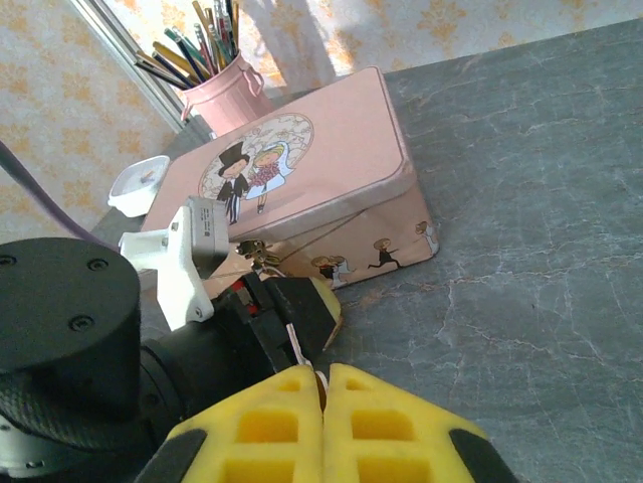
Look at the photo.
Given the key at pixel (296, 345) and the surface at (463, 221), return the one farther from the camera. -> The surface at (463, 221).
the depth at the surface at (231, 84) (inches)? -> Around 19.1 inches.
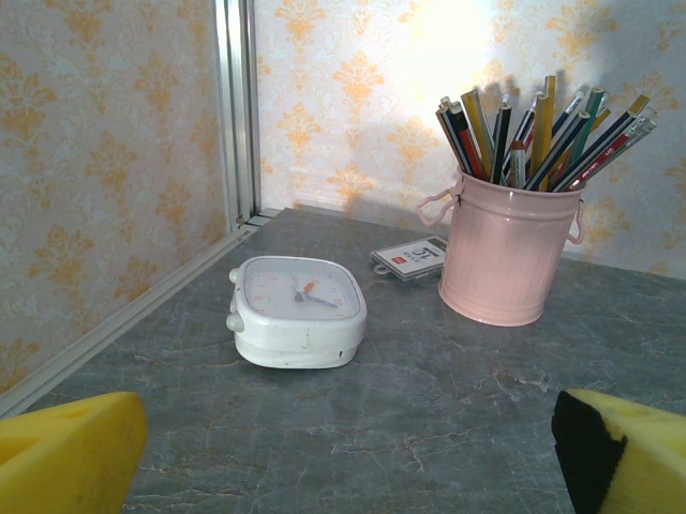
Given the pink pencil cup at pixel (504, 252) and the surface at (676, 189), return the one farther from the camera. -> The surface at (676, 189).
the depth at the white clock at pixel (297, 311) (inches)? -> Around 11.1 inches.
